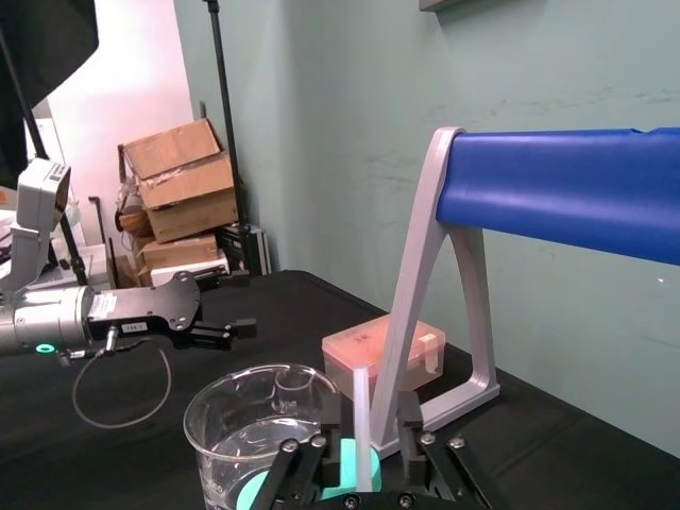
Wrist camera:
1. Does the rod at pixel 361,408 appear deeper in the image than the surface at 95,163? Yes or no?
No.
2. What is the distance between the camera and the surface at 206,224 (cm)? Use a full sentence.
Measured from the camera, the surface at 206,224 is 181 centimeters away.
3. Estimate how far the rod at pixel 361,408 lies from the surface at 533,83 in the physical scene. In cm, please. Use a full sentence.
Measured point to point, the surface at 533,83 and the rod at pixel 361,408 are 66 centimeters apart.
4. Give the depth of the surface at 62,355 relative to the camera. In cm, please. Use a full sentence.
In this image, the depth of the surface at 62,355 is roughly 41 centimeters.
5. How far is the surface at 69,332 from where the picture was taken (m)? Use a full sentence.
The camera is separated from the surface at 69,332 by 0.36 meters.
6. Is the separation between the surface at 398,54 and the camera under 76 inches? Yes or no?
Yes.
